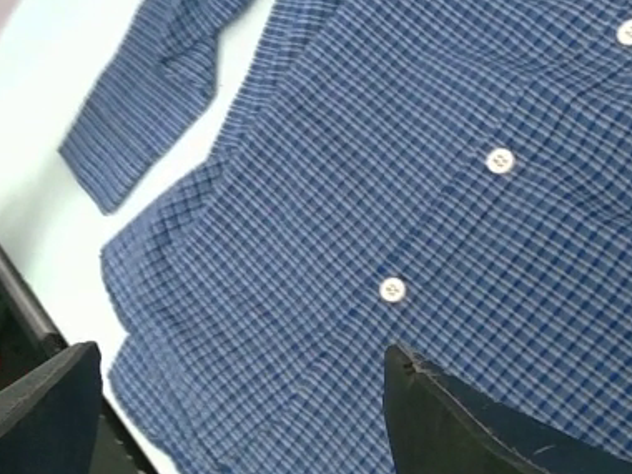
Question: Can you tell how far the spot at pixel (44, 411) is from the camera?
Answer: 10.2 cm.

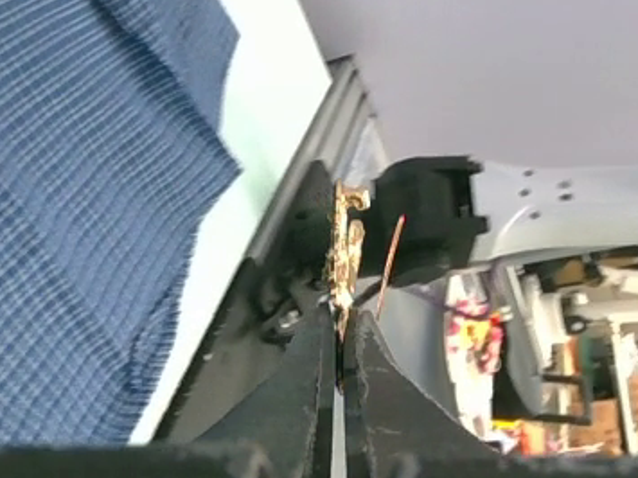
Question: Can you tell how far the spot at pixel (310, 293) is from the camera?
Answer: 55.8 cm.

